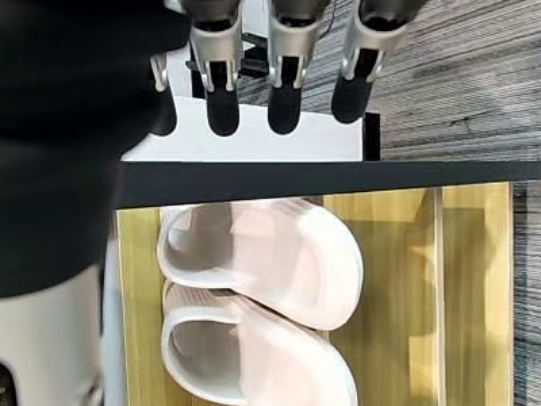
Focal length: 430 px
Operator: From where the camera is, is the spot at pixel (415, 35) the more distant one compared to the spot at pixel (384, 321)?
Robot: Yep.
Operator: Which one's further back, the spot at pixel (98, 371) or the spot at pixel (426, 113)?
Robot: The spot at pixel (426, 113).
Operator: Based on this photo, what's the distance between the spot at pixel (378, 344) and the spot at pixel (98, 371) in cm? Round it.
Robot: ~46 centimeters.
Operator: How much further from the camera does the spot at pixel (378, 344) appear to be than the spot at pixel (22, 299) in cm? Round it.
Robot: ~44 centimeters.
Operator: distance from the spot at pixel (384, 321) to the spot at pixel (426, 113) in cm? Round it.
Robot: ~37 centimeters.
Operator: How far does the camera sit from the spot at pixel (277, 311) in cm? Round it.
Robot: ~32 centimeters.
